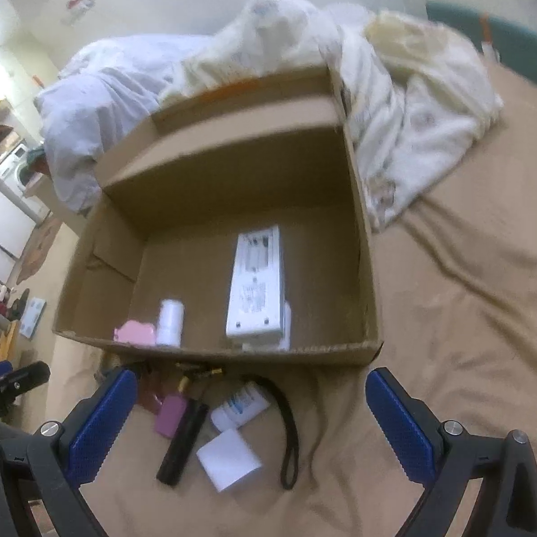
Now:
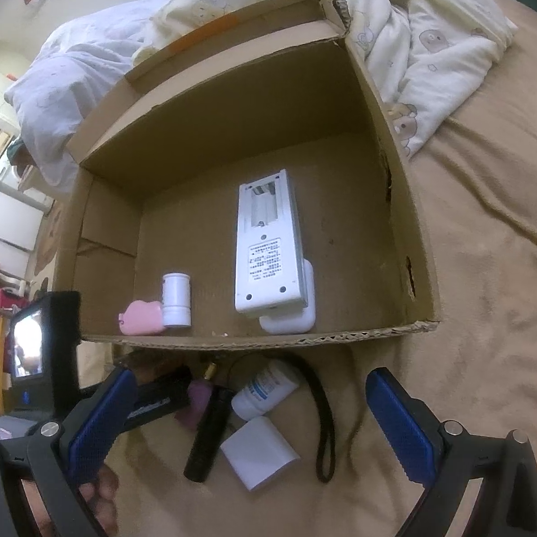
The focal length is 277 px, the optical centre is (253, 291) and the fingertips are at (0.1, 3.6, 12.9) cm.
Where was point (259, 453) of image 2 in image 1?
[231, 460]
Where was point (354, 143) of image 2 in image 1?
[337, 213]
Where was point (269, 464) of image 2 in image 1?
[239, 469]
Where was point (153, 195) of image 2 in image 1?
[158, 231]
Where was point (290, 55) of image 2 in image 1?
[296, 132]
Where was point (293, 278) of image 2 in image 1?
[276, 314]
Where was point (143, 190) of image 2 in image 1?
[150, 224]
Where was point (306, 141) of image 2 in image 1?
[299, 206]
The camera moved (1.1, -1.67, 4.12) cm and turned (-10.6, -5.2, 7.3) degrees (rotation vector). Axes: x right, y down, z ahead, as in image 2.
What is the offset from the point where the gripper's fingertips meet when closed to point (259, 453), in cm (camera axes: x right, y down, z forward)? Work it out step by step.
In image 1: (231, 460)
Lens distortion: too large to triangulate
Depth: about 16.4 cm
Right of the camera: about 0.4 cm
Down from the camera: about 10.9 cm
Offset = (right, down, depth) - fingertips = (0.4, 10.9, 16.4) - (0.1, 3.6, 12.9) = (0.3, 7.3, 3.5) cm
Would the fingertips close on that exact spot? no
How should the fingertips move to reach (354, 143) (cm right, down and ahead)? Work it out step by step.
In image 1: (337, 213)
Lens distortion: too large to triangulate
Depth: about 20.4 cm
Right of the camera: about 8.7 cm
Down from the camera: about -12.8 cm
Offset = (right, down, depth) - fingertips = (8.7, -12.8, 20.4) - (0.1, 3.6, 12.9) = (8.6, -16.4, 7.5) cm
Would the fingertips close on that exact spot? no
